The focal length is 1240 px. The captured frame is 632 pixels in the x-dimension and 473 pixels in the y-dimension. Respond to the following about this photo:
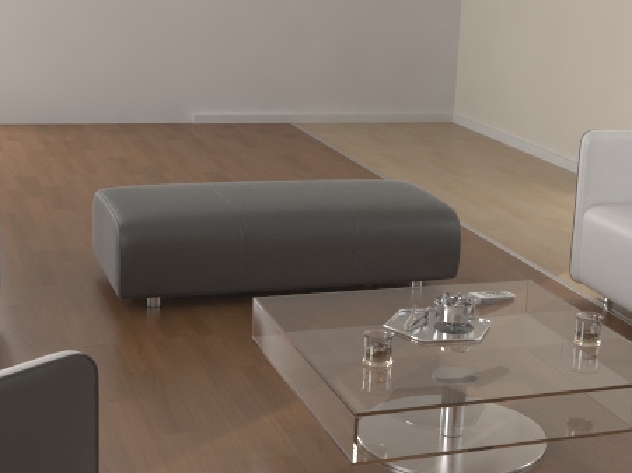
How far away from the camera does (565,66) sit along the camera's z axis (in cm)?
735

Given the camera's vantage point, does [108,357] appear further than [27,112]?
No

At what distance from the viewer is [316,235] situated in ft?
14.8

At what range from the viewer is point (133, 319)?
4.37 m

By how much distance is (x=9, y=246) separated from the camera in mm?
5235

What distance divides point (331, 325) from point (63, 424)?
1.39 metres

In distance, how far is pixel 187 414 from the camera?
356 cm

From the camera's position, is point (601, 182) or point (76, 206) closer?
point (601, 182)

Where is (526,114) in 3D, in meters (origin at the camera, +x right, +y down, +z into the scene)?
(1.35, -0.79, 7.87)

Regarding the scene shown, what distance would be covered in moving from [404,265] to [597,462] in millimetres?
1509

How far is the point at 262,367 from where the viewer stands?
3.95 meters

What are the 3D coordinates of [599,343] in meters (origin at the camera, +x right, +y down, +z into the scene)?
(0.76, 0.29, 3.30)

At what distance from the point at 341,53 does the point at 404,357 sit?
5645mm

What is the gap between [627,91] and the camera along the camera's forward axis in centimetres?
670

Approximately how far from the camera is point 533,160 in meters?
7.60

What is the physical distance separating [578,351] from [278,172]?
151 inches

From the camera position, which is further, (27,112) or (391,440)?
(27,112)

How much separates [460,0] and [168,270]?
4967mm

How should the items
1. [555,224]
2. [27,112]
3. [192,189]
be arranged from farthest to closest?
[27,112], [555,224], [192,189]

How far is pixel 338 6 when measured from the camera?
8.51 meters

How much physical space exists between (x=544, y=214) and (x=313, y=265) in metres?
1.99

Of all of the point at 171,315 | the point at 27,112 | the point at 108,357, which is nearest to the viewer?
the point at 108,357

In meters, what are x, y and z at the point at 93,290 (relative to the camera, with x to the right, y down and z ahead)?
(-0.81, 0.20, 4.68)
